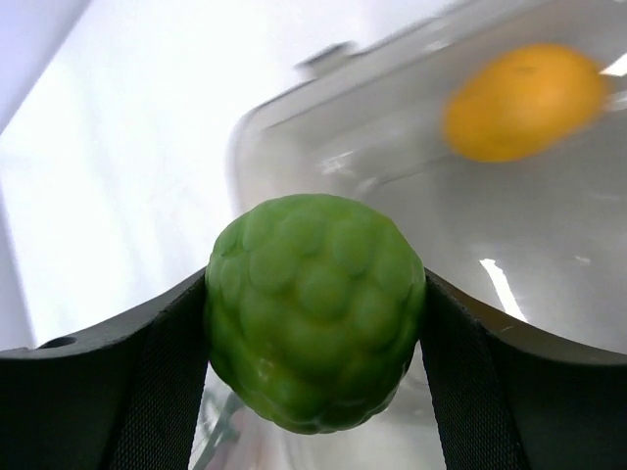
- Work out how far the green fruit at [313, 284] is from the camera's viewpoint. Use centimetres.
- I'd say 10.2 cm.
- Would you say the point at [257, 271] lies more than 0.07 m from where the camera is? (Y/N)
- Y.
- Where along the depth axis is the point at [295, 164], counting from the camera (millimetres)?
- The depth is 334 mm.
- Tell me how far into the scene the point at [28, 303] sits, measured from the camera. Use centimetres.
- 78.3 cm, roughly.
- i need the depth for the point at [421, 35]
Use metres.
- 0.245 m from the camera.
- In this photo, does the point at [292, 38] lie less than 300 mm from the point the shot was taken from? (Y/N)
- N.
